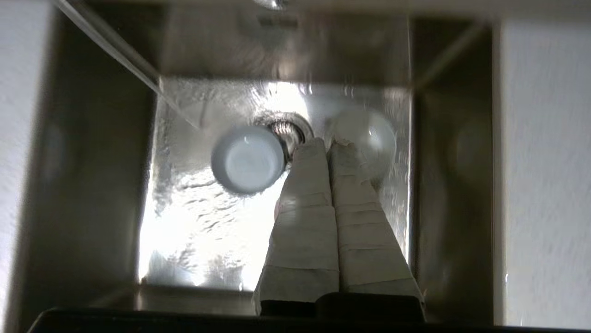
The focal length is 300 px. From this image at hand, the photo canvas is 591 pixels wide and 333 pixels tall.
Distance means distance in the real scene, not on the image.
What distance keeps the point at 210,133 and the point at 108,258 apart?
26.1cm

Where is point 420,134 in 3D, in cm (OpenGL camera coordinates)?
(21.9, 6.0, -52.5)

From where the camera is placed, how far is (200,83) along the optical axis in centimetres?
56.2

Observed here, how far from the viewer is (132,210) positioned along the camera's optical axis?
1.677 feet

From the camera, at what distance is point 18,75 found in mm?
343

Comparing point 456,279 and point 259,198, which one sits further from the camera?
point 259,198

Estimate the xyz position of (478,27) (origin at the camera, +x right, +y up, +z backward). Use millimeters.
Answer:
(214, 164, -345)

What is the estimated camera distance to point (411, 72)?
1.560 ft

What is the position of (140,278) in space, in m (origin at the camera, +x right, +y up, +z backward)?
(-0.276, -0.195, -0.522)

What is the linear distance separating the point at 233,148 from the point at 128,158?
174 millimetres

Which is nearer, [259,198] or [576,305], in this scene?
[576,305]

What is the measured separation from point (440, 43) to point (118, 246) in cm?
56.5

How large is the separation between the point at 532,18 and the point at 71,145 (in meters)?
0.568

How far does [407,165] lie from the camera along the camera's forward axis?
0.542m

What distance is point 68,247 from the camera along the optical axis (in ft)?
1.246

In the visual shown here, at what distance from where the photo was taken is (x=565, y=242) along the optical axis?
0.985 ft

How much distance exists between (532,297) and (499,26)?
11.46 inches

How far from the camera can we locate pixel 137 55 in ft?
1.523

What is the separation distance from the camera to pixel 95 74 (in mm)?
411

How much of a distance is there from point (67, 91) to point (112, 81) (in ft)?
0.271

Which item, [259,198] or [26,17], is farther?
[259,198]
